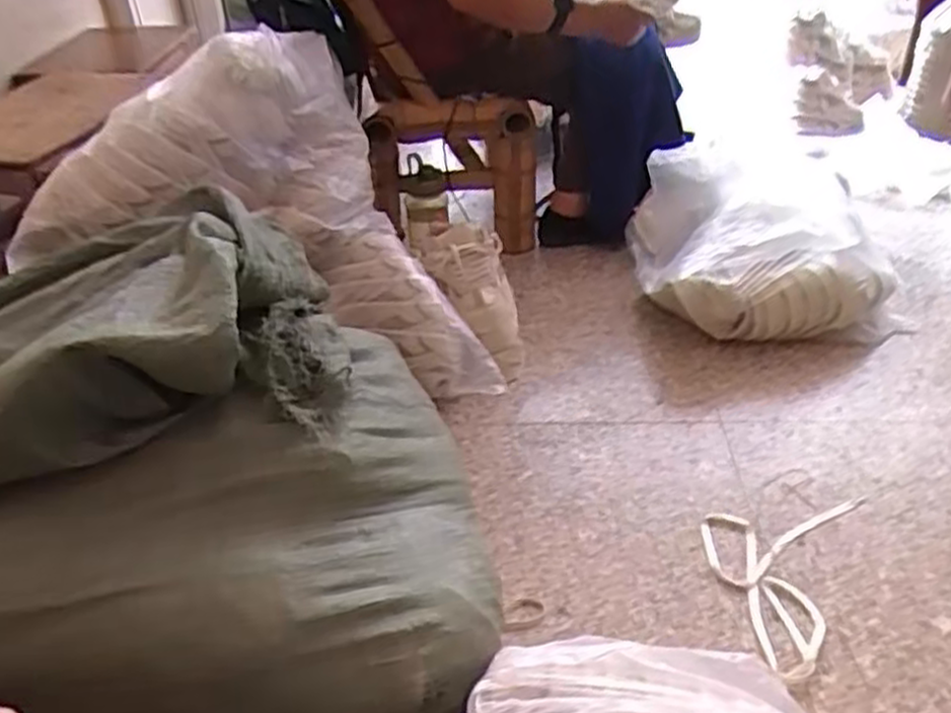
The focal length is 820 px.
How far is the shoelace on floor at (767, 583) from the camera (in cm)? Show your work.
Edge pixels: (864, 497), (788, 683)
True size ≈ 25.6 cm
Size in the image = √((864 − 788)² + (683 − 497)²) = 201 px
Depth = focal length × true size ÷ size in the image = 820 × 25.6 ÷ 201 = 104.4 cm
